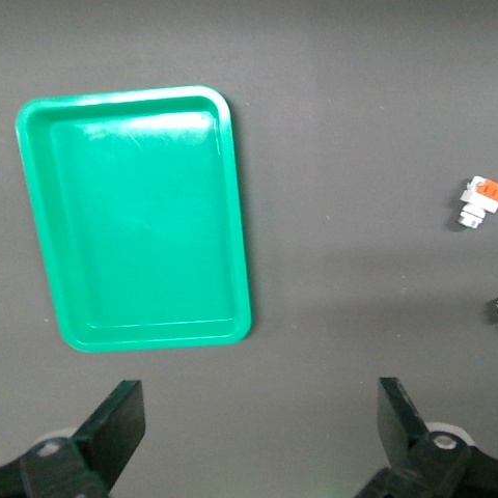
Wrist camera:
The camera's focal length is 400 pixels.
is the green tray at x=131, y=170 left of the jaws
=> Yes
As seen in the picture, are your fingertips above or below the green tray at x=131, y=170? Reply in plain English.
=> The fingertips appear below the green tray at x=131, y=170 in the picture.
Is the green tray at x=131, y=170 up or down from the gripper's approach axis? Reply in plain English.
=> For pointing at the green tray at x=131, y=170, the required vertical shift in gripper coordinates is up.
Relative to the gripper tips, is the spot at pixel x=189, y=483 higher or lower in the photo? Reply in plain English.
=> The spot at pixel x=189, y=483 is lower in the photo.
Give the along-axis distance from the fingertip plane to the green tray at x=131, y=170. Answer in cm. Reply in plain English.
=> Along the gripper's pointing direction, the green tray at x=131, y=170 lies ahead of the fingertips by 37 centimetres.
